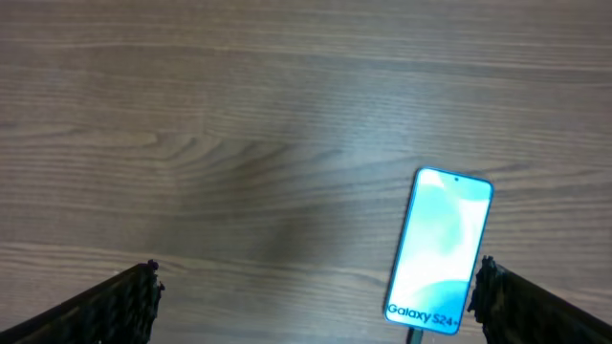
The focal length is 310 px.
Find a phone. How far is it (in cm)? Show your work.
Pixel: (451, 199)
Endpoints: (399, 241), (476, 260)
Size in pixels = √((476 - 399)² + (260 - 241)²) = 79 px
True size ≈ 7.6 cm
Depth = focal length · true size / size in pixels = 310 · 7.6 / 79 = 29.8 cm
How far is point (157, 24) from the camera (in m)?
0.310
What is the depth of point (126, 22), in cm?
31.1
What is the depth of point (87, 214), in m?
0.317
